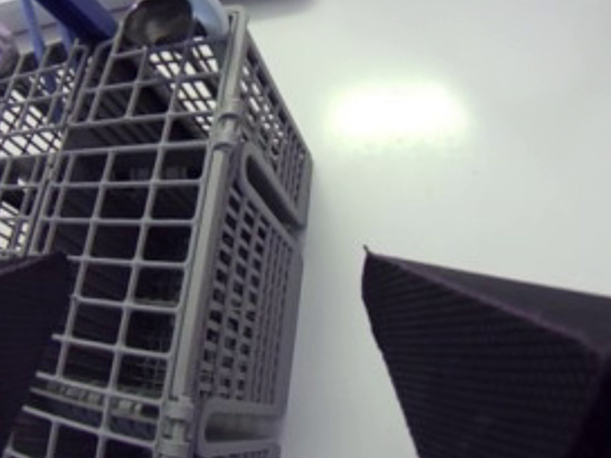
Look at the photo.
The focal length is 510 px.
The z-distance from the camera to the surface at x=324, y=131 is 298 mm.
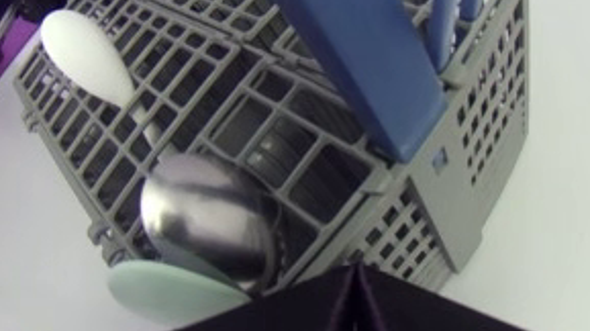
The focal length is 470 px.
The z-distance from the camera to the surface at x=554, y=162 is 199 mm.
